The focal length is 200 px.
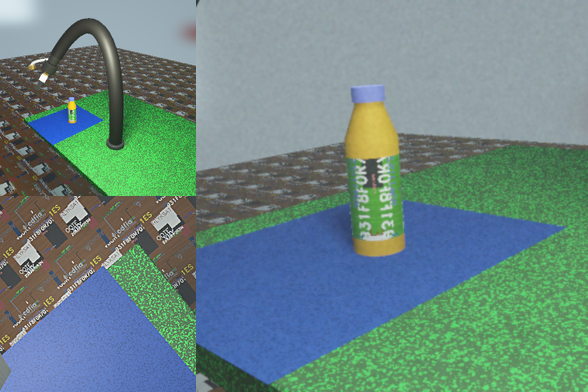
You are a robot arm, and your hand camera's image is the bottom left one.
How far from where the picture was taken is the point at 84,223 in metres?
1.074

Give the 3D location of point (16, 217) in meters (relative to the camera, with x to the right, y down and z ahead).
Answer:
(-0.404, -0.383, 1.153)

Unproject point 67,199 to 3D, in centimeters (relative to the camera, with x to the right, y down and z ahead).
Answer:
(-14.4, -46.4, 109.6)

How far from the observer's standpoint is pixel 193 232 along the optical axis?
0.954m

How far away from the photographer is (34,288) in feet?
3.695

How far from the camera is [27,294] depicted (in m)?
1.134

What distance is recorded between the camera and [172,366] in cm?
28.2

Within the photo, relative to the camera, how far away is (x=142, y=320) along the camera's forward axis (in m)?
0.293

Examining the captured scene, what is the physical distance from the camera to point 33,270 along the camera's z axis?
3.705 ft

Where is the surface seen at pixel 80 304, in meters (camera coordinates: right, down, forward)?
(-0.026, 0.017, 0.315)

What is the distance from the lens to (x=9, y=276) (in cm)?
115.7

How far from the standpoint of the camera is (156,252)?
0.991 metres

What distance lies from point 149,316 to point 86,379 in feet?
0.462
